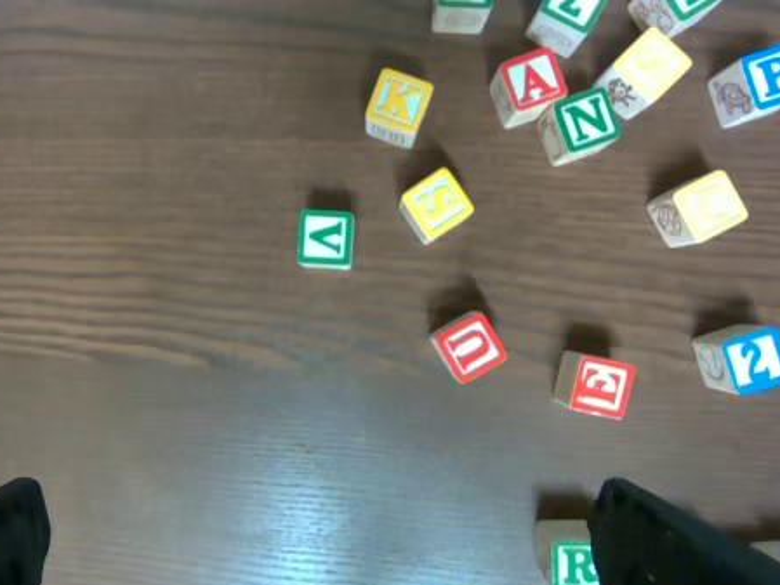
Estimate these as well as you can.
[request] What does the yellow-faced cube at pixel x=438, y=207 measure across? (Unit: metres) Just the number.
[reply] 0.034
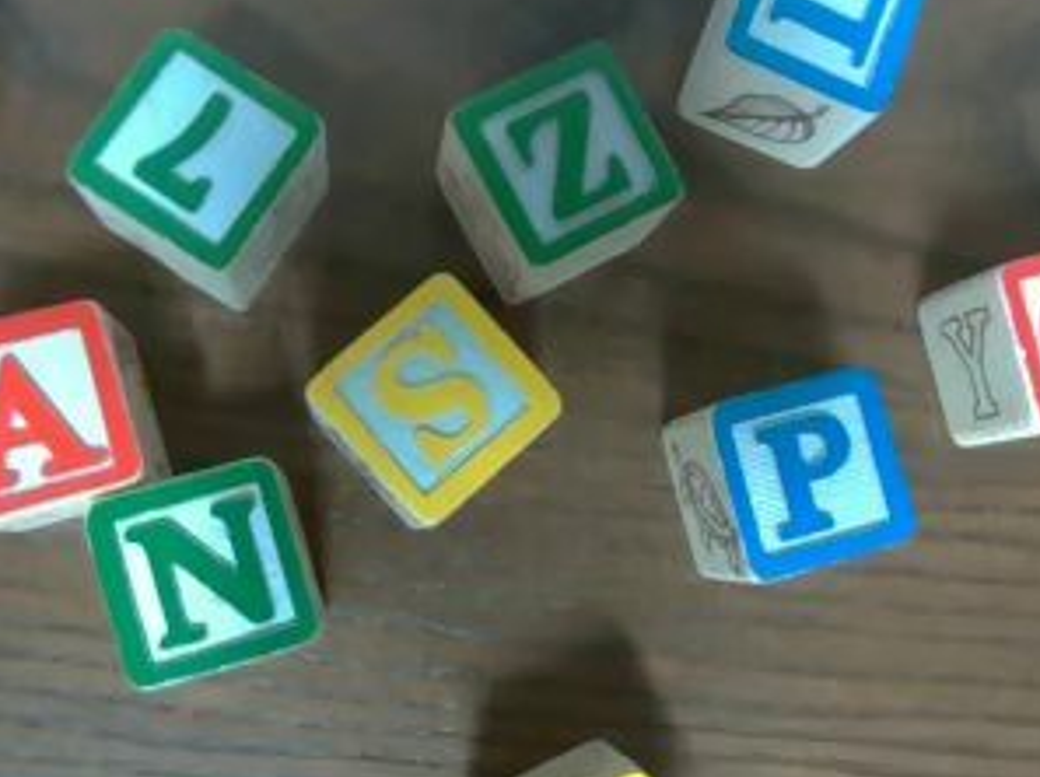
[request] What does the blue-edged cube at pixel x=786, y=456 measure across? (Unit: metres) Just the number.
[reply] 0.038
